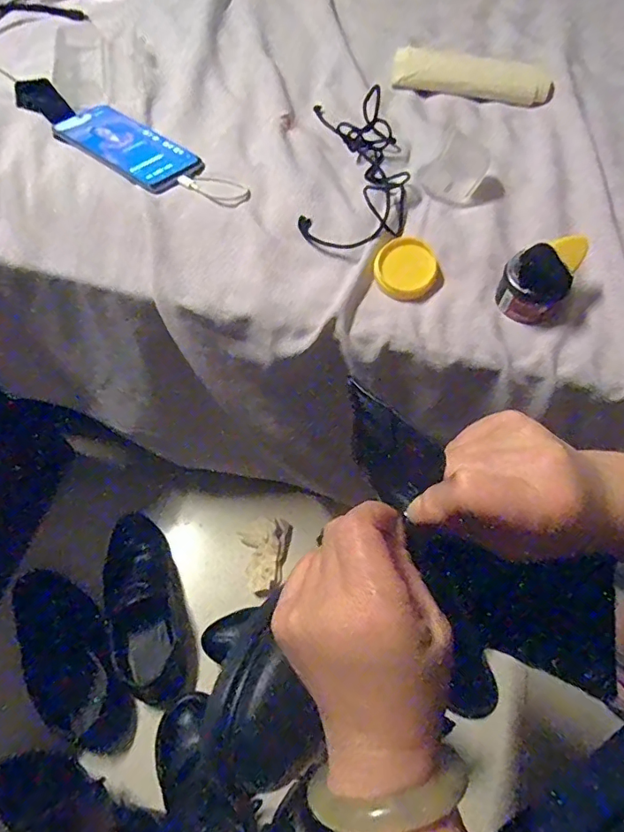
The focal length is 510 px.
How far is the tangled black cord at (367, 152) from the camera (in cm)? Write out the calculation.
Edges: (372, 86), (356, 249)
Physical size across the line of sight ≈ 16.4 cm
Apparent size = √((372 − 356)² + (249 − 86)²) = 164 px
Distance = focal length × physical size / apparent size = 510 × 16.4 / 164 = 51.0 cm
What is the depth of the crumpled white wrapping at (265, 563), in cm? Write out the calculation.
Edges: (264, 519), (264, 599)
Physical size across the line of sight ≈ 12.6 cm
Apparent size = 599 − 519 = 80 px
Distance = focal length × physical size / apparent size = 510 × 12.6 / 80 = 80.3 cm
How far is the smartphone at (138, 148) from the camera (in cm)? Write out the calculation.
Edges: (79, 112), (192, 175)
Physical size across the line of sight ≈ 13.7 cm
Apparent size = √((192 − 79)² + (175 − 112)²) = 129 px
Distance = focal length × physical size / apparent size = 510 × 13.7 / 129 = 54.2 cm
